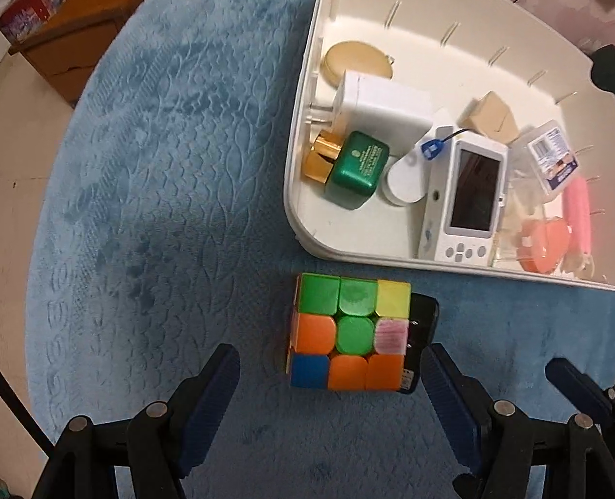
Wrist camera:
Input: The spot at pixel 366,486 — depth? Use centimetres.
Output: 17.1
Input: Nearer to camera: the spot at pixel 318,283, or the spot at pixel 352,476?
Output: spot at pixel 318,283
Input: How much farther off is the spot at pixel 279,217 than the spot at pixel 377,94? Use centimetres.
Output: 3.9
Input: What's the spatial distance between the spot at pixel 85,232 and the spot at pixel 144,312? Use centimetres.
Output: 7.7
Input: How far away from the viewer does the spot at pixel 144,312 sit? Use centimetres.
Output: 17.2
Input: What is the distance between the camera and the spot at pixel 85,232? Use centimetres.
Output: 17.4
